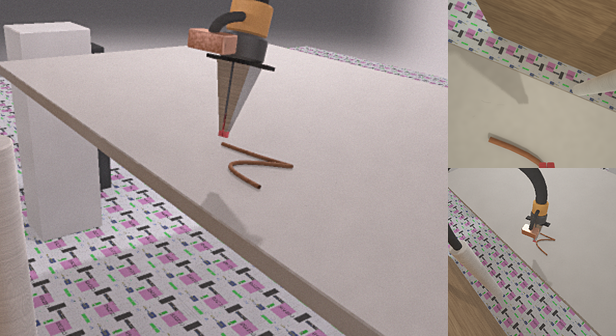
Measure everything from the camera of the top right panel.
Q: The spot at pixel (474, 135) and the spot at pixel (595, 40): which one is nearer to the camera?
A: The spot at pixel (474, 135).
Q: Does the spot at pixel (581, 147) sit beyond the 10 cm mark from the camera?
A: Yep.
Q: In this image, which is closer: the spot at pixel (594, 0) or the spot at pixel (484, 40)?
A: The spot at pixel (594, 0).
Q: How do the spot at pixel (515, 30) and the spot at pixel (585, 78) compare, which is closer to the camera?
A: The spot at pixel (515, 30).
